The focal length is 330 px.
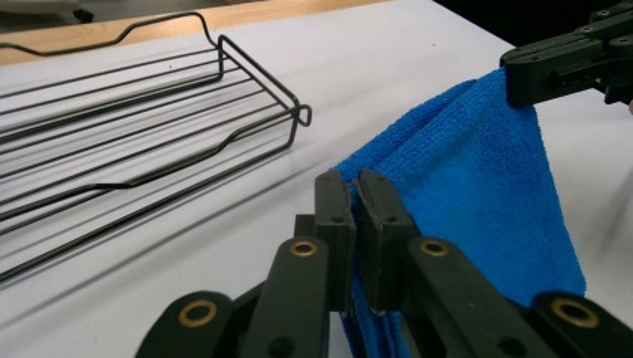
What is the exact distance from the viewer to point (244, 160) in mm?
246

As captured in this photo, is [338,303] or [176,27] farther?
[176,27]

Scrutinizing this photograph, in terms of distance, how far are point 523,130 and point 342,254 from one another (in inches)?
5.57

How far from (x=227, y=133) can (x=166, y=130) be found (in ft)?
0.153

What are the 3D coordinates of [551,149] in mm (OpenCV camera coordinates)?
(239, -30, 328)

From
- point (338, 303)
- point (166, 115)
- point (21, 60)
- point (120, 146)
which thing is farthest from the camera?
point (21, 60)

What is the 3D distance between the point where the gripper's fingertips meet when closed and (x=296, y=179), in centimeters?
13.2

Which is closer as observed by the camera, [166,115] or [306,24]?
[166,115]

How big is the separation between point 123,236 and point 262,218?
8.3 centimetres

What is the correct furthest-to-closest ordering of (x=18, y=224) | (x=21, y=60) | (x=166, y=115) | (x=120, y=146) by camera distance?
(x=21, y=60) → (x=166, y=115) → (x=120, y=146) → (x=18, y=224)

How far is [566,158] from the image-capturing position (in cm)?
32.1

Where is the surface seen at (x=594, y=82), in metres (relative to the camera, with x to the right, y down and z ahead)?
(0.133, -0.046, 0.153)

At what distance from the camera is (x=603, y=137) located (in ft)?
1.173

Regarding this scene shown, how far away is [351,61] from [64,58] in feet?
0.924

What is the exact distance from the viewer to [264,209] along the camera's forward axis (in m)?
0.221

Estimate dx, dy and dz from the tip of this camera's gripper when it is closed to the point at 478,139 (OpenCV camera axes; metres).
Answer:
(0.069, -0.027, 0.043)

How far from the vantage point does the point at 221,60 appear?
0.998 ft

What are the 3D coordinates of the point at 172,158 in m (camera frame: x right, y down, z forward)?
(-0.105, -0.015, 0.236)

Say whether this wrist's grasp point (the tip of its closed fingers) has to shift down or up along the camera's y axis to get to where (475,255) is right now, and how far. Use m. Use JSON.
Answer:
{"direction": "down", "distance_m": 0.031}

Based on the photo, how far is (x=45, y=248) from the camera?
0.585 ft

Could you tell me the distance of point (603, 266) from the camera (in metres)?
0.238

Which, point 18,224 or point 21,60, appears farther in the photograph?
point 21,60

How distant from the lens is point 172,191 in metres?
0.217

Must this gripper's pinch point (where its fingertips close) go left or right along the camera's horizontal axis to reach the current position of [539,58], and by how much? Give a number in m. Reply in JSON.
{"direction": "right", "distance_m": 0.095}

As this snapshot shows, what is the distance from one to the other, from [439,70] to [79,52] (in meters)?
0.385

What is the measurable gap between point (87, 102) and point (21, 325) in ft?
0.570

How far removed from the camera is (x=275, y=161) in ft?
0.825
